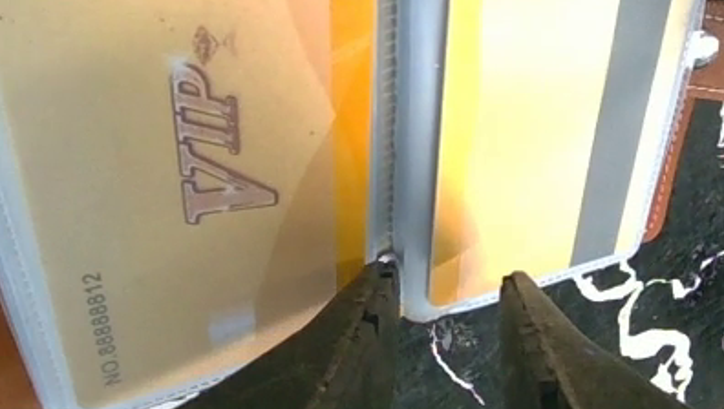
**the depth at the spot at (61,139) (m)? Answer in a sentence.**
The spot at (61,139) has a depth from the camera of 0.115 meters.

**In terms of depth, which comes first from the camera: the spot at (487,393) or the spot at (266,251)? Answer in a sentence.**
Between the spot at (487,393) and the spot at (266,251), the one that comes first in depth is the spot at (266,251).

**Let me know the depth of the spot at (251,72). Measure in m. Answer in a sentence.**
Along the camera's viewing axis, the spot at (251,72) is 0.121 meters out.

